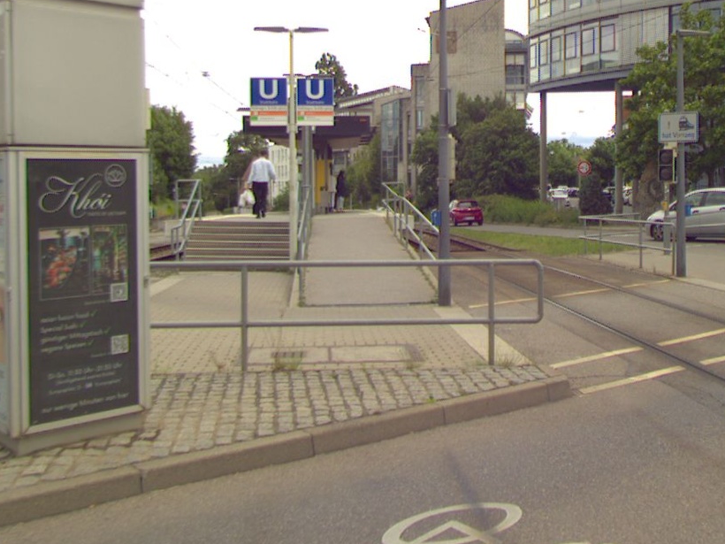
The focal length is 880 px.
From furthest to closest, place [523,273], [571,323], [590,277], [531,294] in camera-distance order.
[523,273] > [590,277] > [531,294] > [571,323]

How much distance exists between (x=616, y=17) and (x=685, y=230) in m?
21.7

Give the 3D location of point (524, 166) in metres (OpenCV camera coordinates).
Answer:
(11.00, -6.85, 58.27)

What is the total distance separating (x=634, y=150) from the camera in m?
36.5

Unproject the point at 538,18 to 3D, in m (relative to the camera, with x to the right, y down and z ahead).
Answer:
(10.35, -14.29, 49.77)

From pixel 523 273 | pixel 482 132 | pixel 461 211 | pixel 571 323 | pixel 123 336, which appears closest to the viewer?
pixel 123 336

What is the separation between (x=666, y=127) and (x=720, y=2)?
28.6 m

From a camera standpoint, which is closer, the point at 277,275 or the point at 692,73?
the point at 277,275

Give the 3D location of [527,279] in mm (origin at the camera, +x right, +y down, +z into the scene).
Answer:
(2758, 125, 14462)

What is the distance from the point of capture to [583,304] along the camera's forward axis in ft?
36.8

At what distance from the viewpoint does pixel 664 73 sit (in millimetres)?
34421

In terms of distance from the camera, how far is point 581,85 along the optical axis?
49.4 m

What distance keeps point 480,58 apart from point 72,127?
71.6 metres

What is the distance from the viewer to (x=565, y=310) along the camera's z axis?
1068 cm

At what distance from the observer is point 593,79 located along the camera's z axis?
46290 millimetres

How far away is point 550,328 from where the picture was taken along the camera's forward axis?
9.30 metres

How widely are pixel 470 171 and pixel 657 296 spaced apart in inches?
1963

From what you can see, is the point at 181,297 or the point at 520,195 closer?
the point at 181,297

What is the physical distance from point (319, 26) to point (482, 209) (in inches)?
1473

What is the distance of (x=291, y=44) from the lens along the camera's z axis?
16964 millimetres

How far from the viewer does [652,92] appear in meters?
37.0

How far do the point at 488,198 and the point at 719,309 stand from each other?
42.5 meters

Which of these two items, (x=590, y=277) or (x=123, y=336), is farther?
(x=590, y=277)
